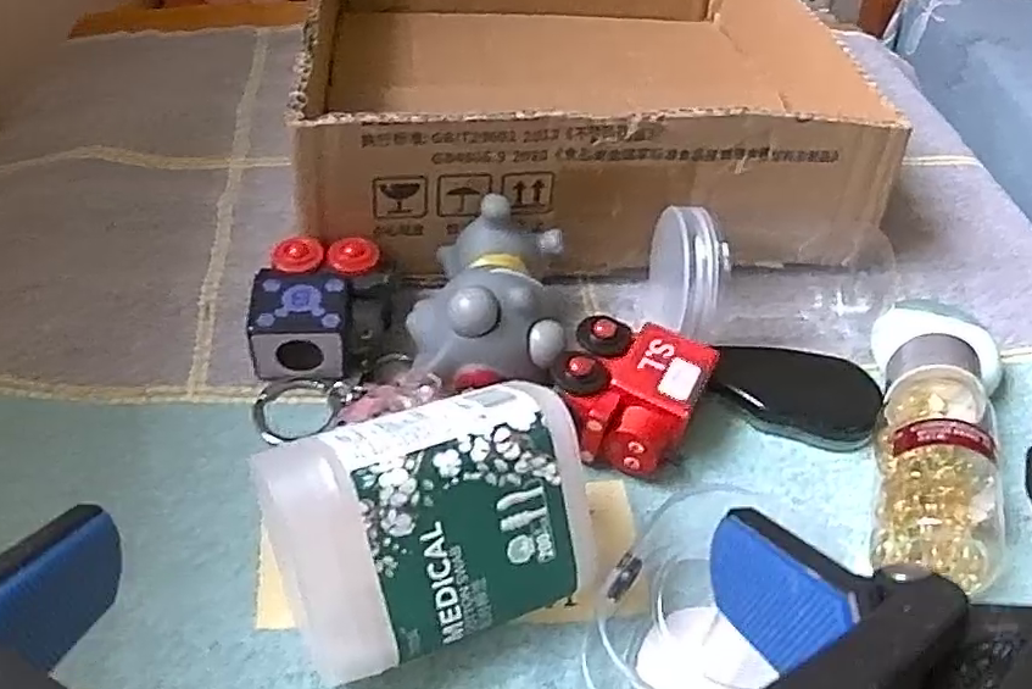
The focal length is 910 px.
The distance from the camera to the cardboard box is 48.3 cm.
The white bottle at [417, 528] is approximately 8.3 cm in width.
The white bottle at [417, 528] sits 22.3 cm from the camera.
